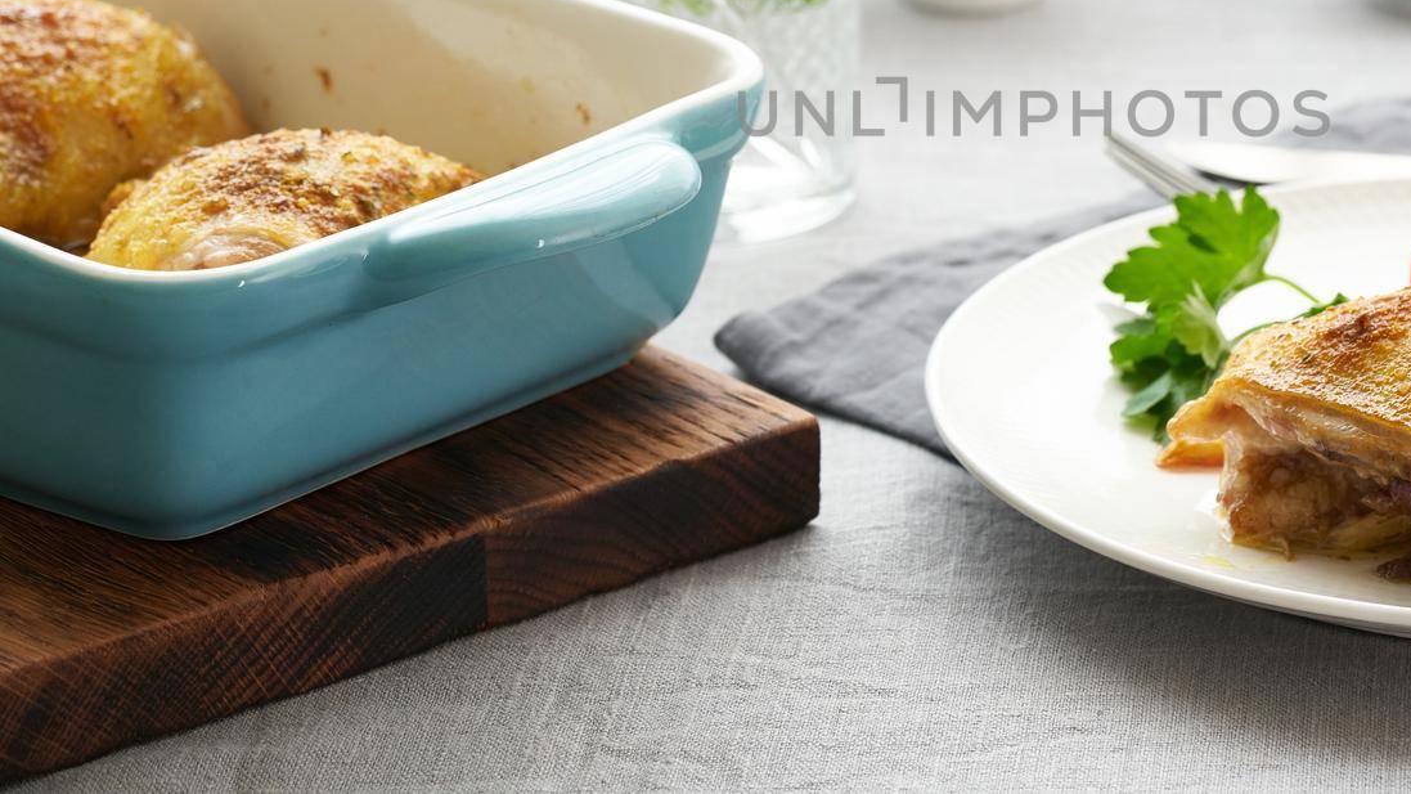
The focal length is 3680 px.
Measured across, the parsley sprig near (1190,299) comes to 0.045 metres.
